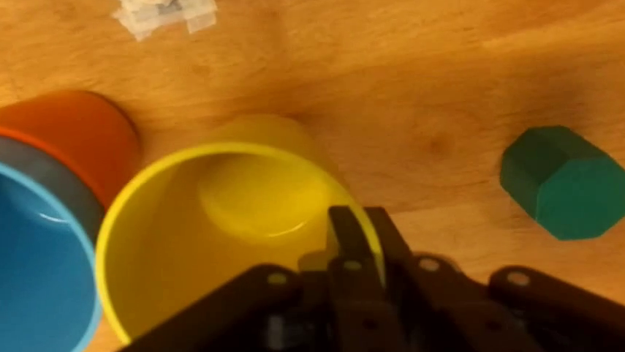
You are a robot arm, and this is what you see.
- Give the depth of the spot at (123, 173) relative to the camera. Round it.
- Approximately 8 inches.
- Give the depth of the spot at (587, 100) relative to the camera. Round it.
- Approximately 10 inches.
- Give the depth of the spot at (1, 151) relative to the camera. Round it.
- Approximately 5 inches.
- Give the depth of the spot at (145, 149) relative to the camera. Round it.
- Approximately 10 inches.
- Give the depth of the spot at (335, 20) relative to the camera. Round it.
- Approximately 9 inches.
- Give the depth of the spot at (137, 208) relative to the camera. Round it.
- Approximately 6 inches.
